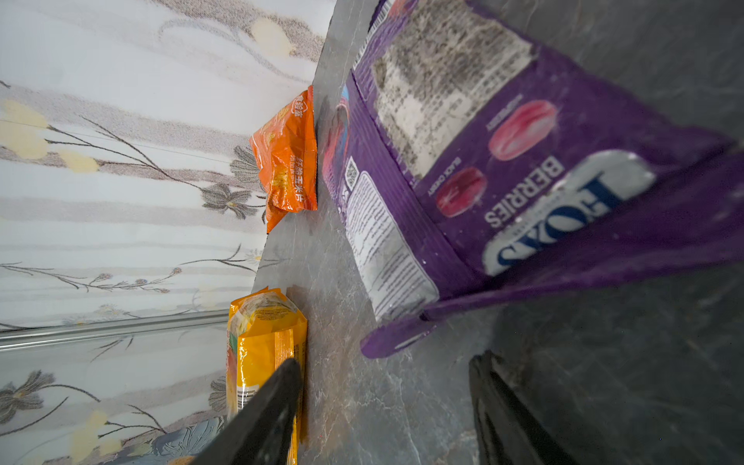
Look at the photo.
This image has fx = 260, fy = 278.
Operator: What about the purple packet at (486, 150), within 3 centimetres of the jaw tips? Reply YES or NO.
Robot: NO.
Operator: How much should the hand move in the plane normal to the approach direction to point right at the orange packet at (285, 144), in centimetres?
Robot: Left by 10.5 centimetres / up by 3.4 centimetres.
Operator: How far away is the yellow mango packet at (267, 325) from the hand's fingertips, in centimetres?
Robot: ~21.5 centimetres.
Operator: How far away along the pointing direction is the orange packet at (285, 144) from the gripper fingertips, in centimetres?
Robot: ~23.3 centimetres.
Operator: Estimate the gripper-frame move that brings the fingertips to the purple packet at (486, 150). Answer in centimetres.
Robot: Right by 3.1 centimetres / up by 7.2 centimetres / forward by 1.5 centimetres.
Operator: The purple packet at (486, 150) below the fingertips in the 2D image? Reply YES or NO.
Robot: NO.
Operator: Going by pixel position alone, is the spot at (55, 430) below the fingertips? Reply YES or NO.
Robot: YES.
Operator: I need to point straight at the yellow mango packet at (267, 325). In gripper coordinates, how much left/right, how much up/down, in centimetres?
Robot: Left by 11.6 centimetres / down by 11.9 centimetres.
